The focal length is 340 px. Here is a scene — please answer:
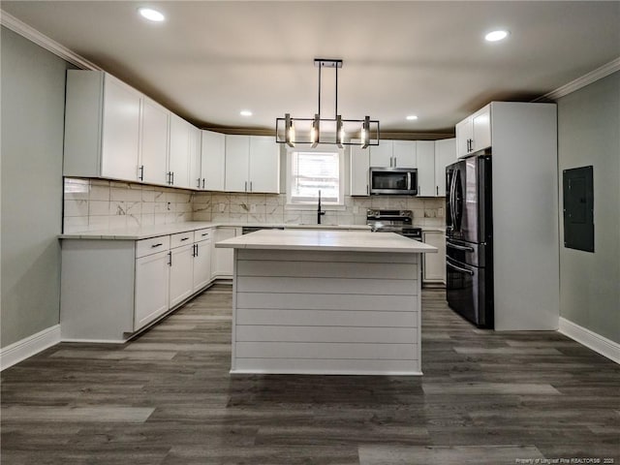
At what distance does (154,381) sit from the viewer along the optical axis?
224 cm

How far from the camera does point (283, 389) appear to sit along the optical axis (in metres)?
2.15

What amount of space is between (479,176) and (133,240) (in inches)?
129

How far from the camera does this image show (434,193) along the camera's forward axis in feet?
17.2

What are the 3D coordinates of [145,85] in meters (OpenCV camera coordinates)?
(-1.71, -1.53, 3.51)

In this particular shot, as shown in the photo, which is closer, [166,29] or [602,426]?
[602,426]

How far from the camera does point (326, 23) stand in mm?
2285

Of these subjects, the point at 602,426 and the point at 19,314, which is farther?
the point at 19,314

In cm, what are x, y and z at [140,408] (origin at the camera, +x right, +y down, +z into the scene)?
(-97, 101, 193)

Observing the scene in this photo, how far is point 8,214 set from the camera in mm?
2338

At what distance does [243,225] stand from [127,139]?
2.11 meters

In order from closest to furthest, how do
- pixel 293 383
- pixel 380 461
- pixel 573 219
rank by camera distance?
pixel 380 461, pixel 293 383, pixel 573 219

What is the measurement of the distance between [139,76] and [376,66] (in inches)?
88.8

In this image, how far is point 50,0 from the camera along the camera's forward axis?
2.08 metres

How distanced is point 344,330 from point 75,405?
5.54ft

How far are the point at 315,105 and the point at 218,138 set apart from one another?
1.83 metres

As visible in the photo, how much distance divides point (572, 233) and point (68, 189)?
4.56 m

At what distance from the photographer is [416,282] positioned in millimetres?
2373

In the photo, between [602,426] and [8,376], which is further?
[8,376]

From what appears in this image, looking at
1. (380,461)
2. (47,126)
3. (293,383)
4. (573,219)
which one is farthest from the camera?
(573,219)

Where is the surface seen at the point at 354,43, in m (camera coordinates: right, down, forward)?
(0.33, -1.43, 2.54)

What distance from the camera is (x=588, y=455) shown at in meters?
1.58

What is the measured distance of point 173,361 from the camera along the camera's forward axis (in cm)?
253
